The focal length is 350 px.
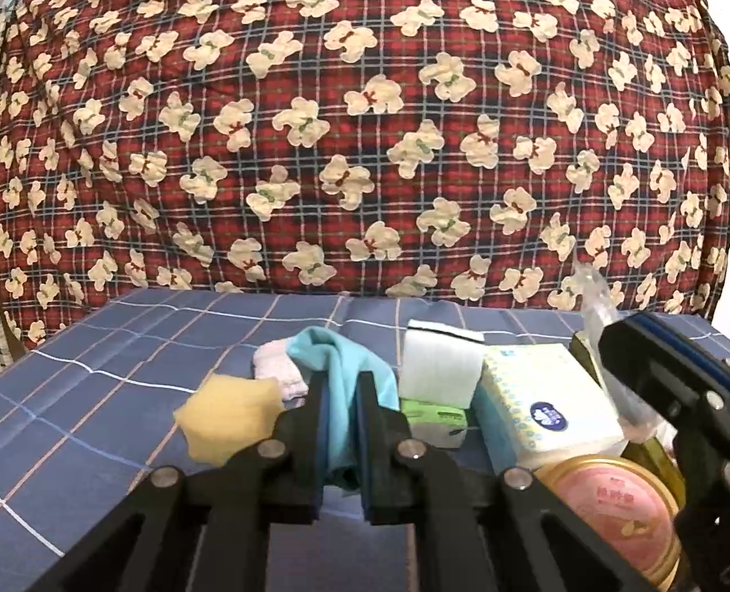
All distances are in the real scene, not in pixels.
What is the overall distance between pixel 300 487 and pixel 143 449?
0.676ft

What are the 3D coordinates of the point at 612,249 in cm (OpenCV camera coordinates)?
(43.5, -8.0, 48.5)

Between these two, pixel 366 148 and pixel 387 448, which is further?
pixel 366 148

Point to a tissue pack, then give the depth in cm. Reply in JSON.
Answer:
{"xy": [537, 417], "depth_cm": 18.7}

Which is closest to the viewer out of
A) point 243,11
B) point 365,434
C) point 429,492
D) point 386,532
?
point 429,492

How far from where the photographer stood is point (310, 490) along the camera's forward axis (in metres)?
0.068

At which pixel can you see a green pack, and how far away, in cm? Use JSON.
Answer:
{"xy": [436, 414], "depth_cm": 23.2}

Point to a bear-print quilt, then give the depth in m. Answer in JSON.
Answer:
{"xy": [352, 108], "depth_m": 0.402}

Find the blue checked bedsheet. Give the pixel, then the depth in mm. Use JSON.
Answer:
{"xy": [71, 417], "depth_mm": 201}

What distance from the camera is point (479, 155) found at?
0.430 meters

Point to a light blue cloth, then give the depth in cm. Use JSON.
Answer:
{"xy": [338, 361], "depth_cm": 12.1}

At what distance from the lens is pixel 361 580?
13.2 centimetres

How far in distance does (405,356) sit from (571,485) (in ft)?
0.463

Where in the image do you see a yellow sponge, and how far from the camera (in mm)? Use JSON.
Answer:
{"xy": [228, 423], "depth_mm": 194}

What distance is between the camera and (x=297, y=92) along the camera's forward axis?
1.297 feet

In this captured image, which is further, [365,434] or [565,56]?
[565,56]

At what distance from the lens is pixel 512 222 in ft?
1.534

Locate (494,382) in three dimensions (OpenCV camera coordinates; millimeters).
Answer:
(95, 63, 233)

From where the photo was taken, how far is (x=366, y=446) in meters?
0.081

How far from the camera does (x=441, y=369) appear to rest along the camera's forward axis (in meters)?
0.233

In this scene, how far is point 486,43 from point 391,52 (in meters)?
0.140

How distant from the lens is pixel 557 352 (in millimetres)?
263

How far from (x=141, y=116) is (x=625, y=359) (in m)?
0.609
